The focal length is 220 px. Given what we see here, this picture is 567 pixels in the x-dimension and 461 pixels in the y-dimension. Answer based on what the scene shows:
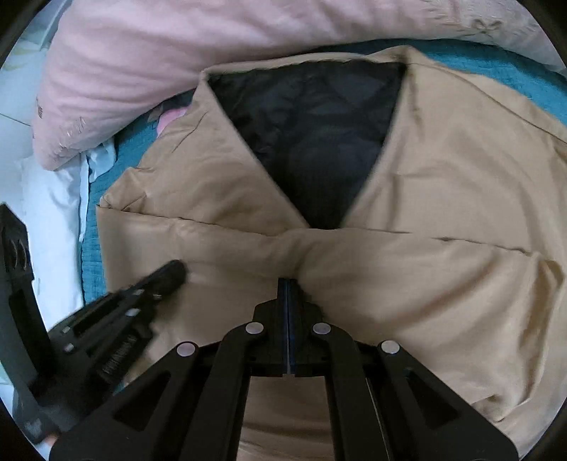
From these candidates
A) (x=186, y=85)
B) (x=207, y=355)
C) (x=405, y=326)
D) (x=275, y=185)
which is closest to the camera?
(x=207, y=355)

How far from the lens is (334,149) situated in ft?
0.37

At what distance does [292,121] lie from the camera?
0.402 feet

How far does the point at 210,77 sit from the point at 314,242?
0.468 ft

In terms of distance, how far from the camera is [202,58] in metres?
0.12

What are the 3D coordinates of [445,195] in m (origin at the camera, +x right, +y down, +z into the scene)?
(0.078, -0.018, 0.083)

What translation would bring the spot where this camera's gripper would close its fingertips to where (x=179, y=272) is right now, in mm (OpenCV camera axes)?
(-71, -10, 4)

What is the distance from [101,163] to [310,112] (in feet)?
1.10

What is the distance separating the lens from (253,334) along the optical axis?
7.4 cm

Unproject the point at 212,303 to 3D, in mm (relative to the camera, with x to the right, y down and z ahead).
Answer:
(-44, 44, 126)

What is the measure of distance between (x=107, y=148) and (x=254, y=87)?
263 millimetres

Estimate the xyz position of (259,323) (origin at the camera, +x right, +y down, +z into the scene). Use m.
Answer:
(-0.009, 0.036, 0.081)

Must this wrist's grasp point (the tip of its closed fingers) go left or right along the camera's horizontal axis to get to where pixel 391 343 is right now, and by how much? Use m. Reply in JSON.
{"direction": "right", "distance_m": 0.039}

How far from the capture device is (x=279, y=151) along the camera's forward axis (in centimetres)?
12.3

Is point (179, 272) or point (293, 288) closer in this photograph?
point (293, 288)

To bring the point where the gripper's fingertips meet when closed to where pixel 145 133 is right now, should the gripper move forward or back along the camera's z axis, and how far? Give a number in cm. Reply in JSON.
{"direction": "forward", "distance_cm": 8.5}

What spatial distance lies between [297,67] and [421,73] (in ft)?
0.28

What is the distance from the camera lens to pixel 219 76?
0.13m

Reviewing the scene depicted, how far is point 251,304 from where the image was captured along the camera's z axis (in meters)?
0.12

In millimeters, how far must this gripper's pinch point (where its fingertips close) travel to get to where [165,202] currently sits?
109

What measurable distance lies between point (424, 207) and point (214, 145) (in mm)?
131

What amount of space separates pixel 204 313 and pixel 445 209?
147 mm

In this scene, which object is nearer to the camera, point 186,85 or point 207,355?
point 207,355

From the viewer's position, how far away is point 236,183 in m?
0.13

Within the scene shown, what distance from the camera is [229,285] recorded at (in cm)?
12.6

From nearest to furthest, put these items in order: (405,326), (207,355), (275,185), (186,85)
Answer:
(207,355)
(405,326)
(275,185)
(186,85)

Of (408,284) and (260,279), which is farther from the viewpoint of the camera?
(260,279)
